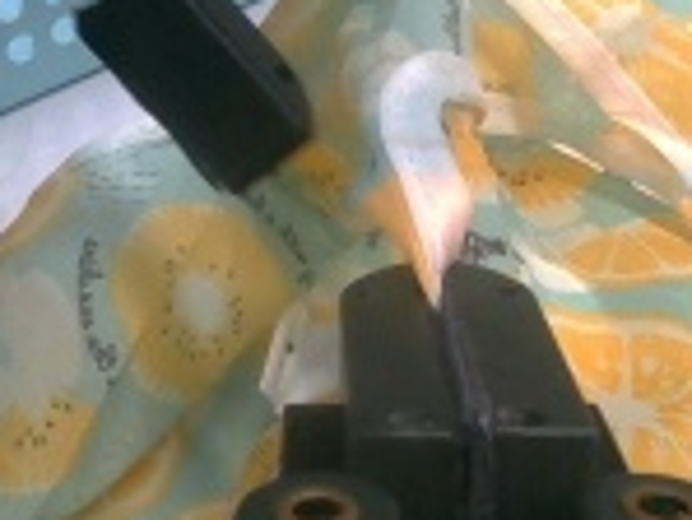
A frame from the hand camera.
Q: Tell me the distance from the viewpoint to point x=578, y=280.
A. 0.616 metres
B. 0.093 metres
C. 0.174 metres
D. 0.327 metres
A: C.
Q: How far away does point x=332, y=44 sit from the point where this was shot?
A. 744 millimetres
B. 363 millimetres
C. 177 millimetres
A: C.
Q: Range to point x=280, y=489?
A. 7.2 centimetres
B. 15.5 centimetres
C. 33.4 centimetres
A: A.
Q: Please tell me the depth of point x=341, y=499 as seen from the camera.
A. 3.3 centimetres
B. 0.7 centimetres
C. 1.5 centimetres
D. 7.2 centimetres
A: D.
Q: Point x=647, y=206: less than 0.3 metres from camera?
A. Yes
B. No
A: A.
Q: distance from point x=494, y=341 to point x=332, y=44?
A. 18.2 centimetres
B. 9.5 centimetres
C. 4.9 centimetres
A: B.
